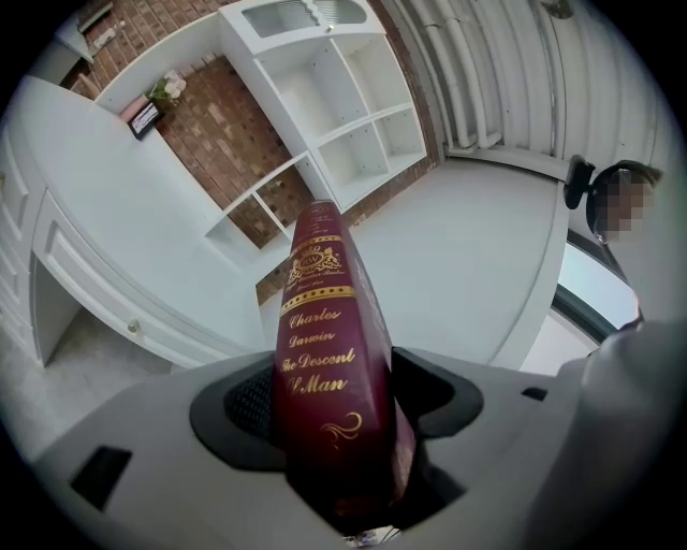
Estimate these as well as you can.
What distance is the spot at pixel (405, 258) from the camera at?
81.3cm

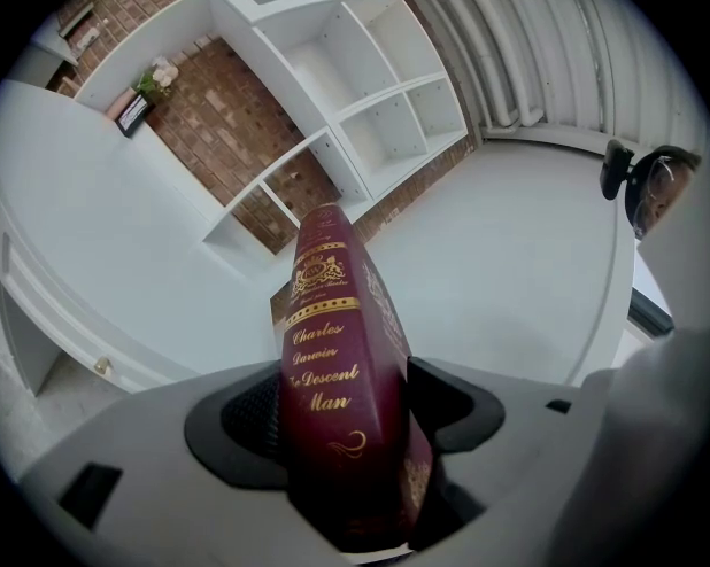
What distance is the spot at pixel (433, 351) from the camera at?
51.3cm

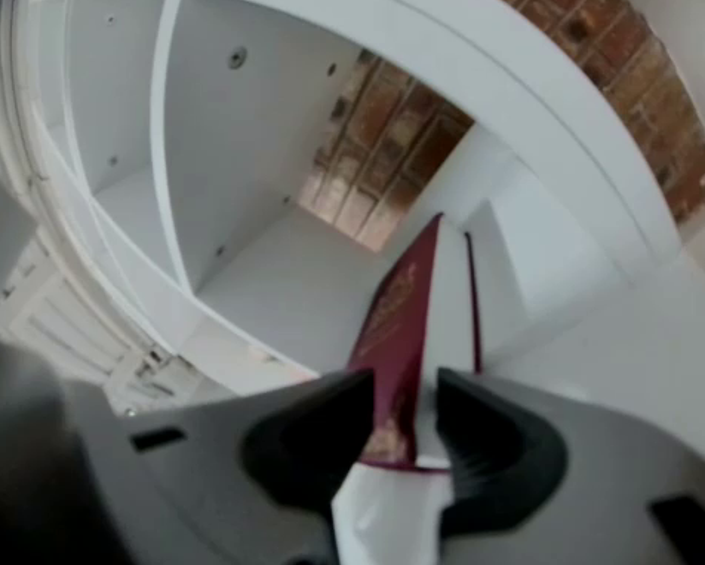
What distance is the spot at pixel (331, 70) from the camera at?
17.5cm

